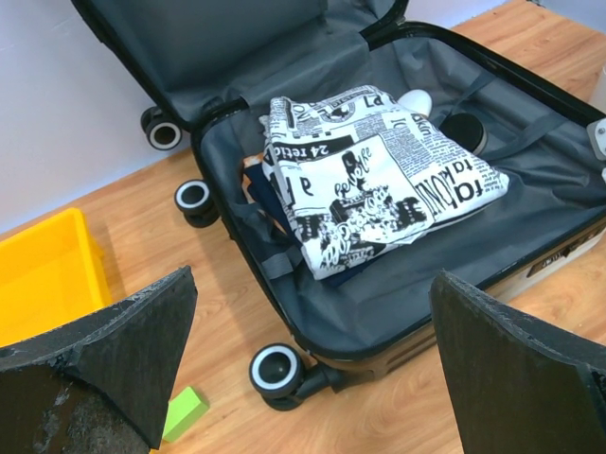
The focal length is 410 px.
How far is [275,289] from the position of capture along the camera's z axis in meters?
0.397

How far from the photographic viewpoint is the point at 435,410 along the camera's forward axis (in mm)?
398

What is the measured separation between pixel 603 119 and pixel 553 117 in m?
0.090

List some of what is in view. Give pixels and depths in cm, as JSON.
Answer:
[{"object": "wheel", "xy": [276, 370], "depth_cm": 40.1}, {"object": "folded newspaper-print garment", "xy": [380, 181], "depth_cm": 46.0}, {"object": "small green block", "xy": [186, 413], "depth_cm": 41.8}]

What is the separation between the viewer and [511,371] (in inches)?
3.44

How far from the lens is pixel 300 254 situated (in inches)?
17.05

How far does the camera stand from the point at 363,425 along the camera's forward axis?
0.402 metres

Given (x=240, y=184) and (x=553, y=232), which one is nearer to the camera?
(x=553, y=232)

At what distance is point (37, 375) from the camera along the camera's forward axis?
0.065 metres

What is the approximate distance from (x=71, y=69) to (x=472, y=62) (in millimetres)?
556

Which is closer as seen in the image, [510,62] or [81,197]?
[510,62]

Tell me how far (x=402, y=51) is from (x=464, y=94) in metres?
0.124

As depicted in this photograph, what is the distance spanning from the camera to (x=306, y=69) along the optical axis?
59.2 centimetres

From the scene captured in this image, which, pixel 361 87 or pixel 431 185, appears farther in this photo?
pixel 361 87

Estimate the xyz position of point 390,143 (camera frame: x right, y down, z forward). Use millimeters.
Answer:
(105, -100, 488)

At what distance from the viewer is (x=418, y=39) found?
2.018 ft

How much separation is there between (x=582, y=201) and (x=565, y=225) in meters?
0.051

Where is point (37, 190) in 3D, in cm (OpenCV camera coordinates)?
(-42.7, -5.9, 66.8)
